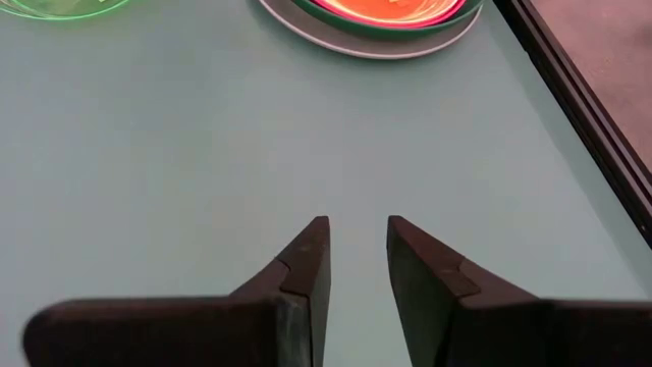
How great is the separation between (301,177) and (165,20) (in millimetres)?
199

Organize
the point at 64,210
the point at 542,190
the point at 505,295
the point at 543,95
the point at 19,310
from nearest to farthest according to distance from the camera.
the point at 505,295
the point at 19,310
the point at 64,210
the point at 542,190
the point at 543,95

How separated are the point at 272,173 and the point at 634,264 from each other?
12.07 inches

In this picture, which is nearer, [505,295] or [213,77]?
[505,295]

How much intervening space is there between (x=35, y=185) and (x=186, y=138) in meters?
0.109

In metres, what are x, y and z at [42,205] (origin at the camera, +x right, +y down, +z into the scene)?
(-0.199, 0.015, 0.232)

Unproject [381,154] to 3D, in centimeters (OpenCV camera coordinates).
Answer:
(4.9, -2.5, 28.1)

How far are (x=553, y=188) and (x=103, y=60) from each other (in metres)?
0.406

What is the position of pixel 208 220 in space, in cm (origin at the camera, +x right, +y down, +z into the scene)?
(-8.4, 2.7, 24.3)

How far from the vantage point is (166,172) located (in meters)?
0.252

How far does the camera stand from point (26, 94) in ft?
0.858

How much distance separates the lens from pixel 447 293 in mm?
63

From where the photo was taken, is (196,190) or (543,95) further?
(543,95)

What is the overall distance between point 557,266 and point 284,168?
23.2 cm

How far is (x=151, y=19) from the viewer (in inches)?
11.95

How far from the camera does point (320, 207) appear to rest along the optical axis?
0.257m

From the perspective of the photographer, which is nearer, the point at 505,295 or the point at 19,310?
the point at 505,295

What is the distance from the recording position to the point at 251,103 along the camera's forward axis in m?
0.284

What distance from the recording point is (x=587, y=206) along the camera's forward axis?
0.287m

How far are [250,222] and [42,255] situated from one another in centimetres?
13.8

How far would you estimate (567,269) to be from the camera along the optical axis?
10.35 inches

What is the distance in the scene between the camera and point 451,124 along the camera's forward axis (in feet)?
0.989

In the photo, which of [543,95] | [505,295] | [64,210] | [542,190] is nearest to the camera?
[505,295]
